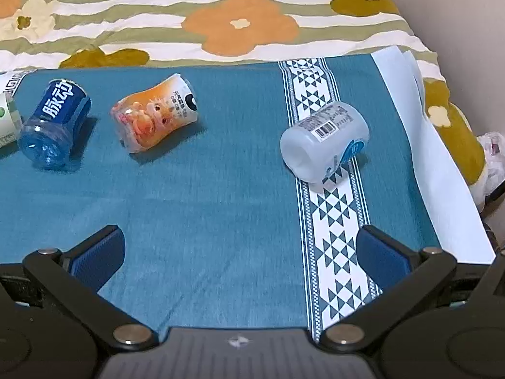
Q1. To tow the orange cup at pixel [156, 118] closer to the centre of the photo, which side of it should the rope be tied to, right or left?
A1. right

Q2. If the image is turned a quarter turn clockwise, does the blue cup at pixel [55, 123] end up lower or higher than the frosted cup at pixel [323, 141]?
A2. higher

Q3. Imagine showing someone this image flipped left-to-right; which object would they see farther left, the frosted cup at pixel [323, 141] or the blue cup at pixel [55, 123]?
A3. the frosted cup

